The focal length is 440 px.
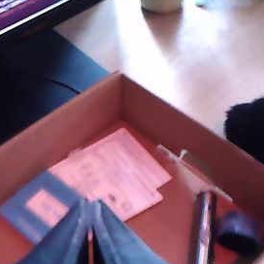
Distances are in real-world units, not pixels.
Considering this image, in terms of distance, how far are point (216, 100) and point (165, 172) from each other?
0.383ft

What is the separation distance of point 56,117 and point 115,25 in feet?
0.79

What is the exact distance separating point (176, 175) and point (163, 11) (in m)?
0.27

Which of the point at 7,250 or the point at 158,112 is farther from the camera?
the point at 158,112

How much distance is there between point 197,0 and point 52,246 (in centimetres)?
56.4

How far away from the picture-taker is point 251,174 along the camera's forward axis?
363 mm

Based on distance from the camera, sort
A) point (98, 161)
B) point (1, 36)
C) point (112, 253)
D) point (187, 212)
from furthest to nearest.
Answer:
point (98, 161), point (187, 212), point (1, 36), point (112, 253)

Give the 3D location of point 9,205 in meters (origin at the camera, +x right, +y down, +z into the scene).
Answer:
(-0.110, 0.066, 0.387)

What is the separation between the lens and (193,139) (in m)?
0.39

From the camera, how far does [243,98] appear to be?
0.49 metres

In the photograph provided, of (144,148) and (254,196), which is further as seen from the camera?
(144,148)

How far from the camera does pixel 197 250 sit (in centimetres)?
36.2

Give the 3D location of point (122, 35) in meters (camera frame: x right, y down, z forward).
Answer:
(-0.012, -0.124, 0.562)

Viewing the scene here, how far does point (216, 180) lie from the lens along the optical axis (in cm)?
40.5

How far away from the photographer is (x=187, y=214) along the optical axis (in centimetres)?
39.2

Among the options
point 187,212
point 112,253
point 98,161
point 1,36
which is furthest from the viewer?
point 98,161

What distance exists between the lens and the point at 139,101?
41.8cm

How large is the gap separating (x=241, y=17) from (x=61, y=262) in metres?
0.55

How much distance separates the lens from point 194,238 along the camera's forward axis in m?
0.38

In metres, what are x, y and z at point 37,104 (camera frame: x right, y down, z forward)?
(-0.101, -0.030, 0.461)

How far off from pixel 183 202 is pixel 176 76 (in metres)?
0.17

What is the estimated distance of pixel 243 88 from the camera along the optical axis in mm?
501
